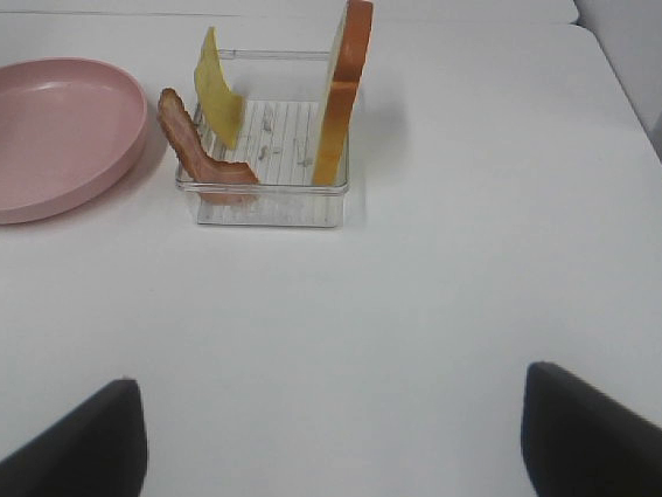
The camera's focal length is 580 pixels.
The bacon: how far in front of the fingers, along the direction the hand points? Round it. 35 centimetres
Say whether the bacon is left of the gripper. yep
